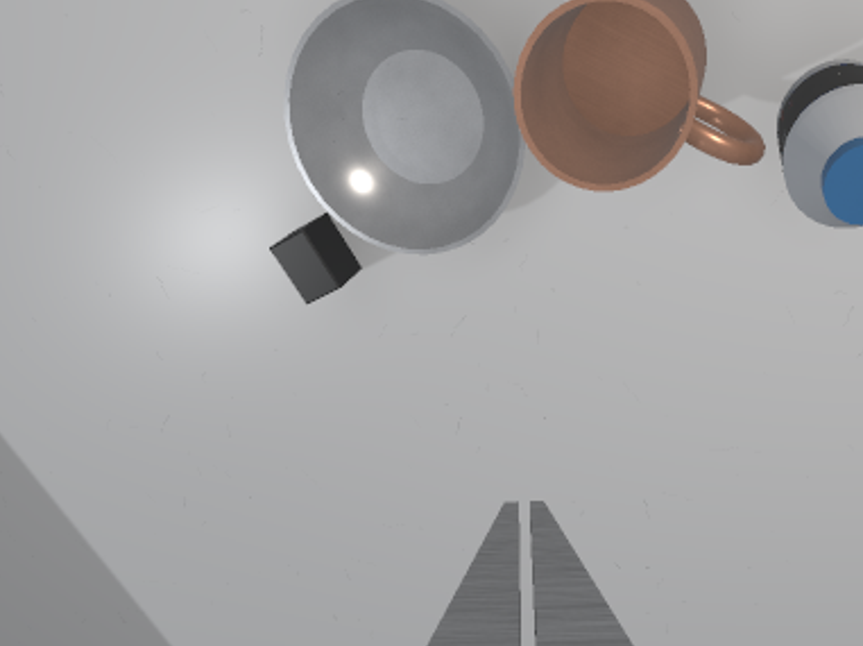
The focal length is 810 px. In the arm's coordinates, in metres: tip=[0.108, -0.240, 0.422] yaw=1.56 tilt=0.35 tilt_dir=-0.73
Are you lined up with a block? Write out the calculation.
Block: at (315, 259)
Going straight down, the gripper lands at: (671, 112)
Offset right in the image ≈ -0.196 m
Offset up in the image ≈ -0.078 m
Image right, in the arm's axes = (cos(yaw), sin(yaw)) = (cos(1.56), sin(1.56)) = (0.011, 1.000)
Image up, in the arm's axes = (-sin(yaw), cos(yaw)) = (-1.000, 0.011)
Move = offset right × image right + offset up × image up = -0.196 × (0.011, 1.000) + (-0.078) × (-1.000, 0.011) = (0.076, -0.197) m
Goal = tip + move = (0.108, -0.240) + (0.076, -0.197) = (0.184, -0.437) m
Distance to move = √(0.076² + (-0.197)²) = 0.211 m
Lined up (within 0.02 m)? 0.211 ≥ 0.02, so no
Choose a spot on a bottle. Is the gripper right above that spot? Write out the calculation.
Bottle: at (850, 143)
Going straight down, the gripper lands at: (671, 112)
Offset right in the image ≈ 0.074 m
Offset up in the image ≈ 0.011 m (measured parallel to the ground, though from here the point appears below the landing spot)
Image right, in the arm's axes = (cos(yaw), sin(yaw)) = (cos(1.56), sin(1.56)) = (0.011, 1.000)
Image up, in the arm's axes = (-sin(yaw), cos(yaw)) = (-1.000, 0.011)
Move = offset right × image right + offset up × image up = 0.074 × (0.011, 1.000) + 0.011 × (-1.000, 0.011) = (-0.010, 0.074) m
Goal = tip + move = (0.108, -0.240) + (-0.010, 0.074) = (0.098, -0.166) m
Distance to move = √((-0.010)² + 0.074²) = 0.075 m
Lined up (within 0.02 m)? 0.075 ≥ 0.02, so no
